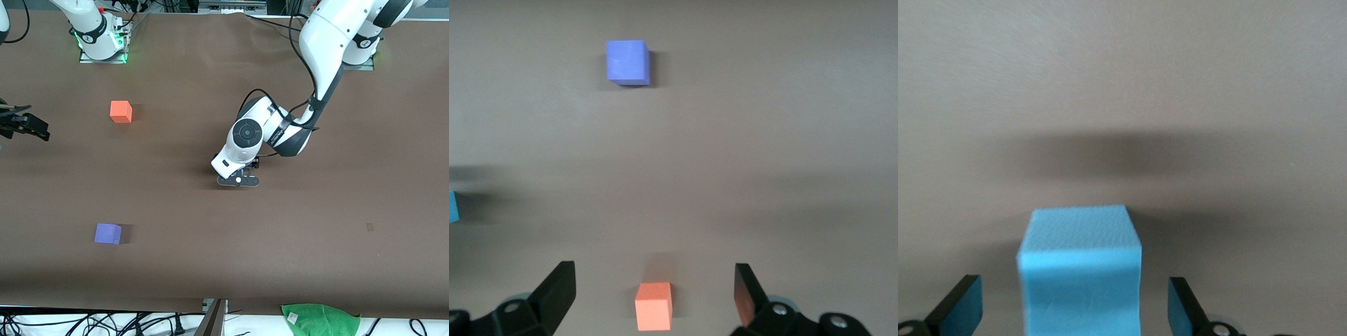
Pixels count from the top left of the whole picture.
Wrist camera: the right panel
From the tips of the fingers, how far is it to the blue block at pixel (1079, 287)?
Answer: 2.3 centimetres
